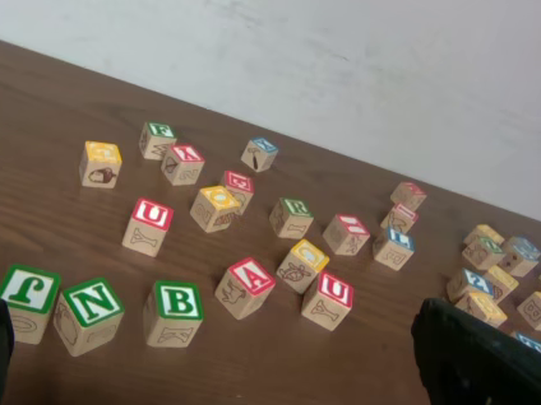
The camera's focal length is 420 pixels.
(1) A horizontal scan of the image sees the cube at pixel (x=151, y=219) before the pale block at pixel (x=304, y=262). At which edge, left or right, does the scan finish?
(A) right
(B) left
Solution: A
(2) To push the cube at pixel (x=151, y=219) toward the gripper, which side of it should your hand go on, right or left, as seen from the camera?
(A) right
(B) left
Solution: B
